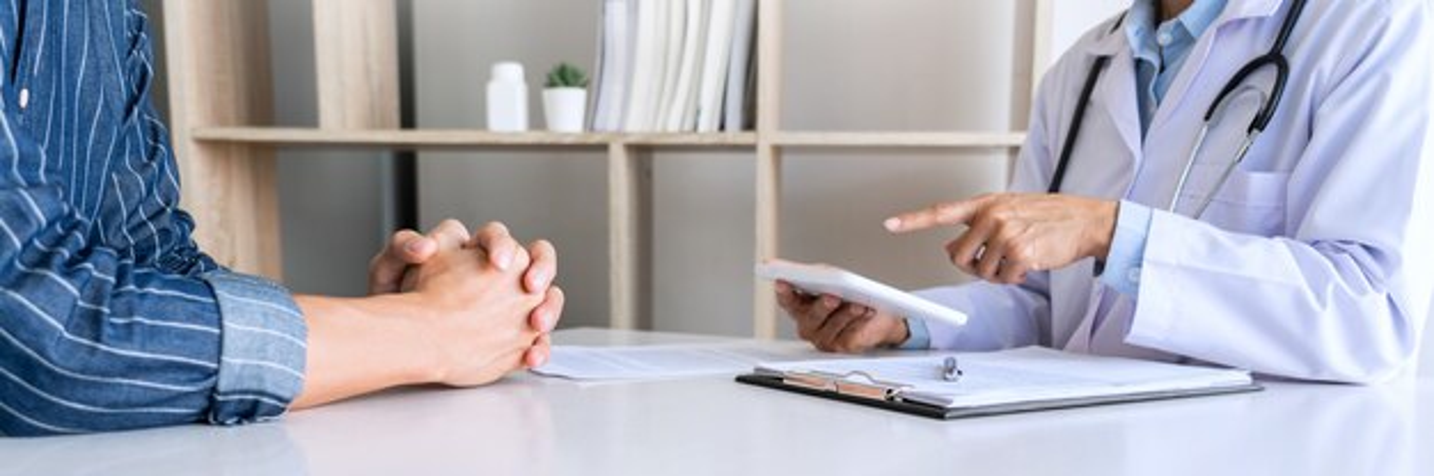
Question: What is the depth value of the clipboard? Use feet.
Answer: Roughly 4 ft from the viewpoint.

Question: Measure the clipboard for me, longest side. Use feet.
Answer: It's about 1 ft long.

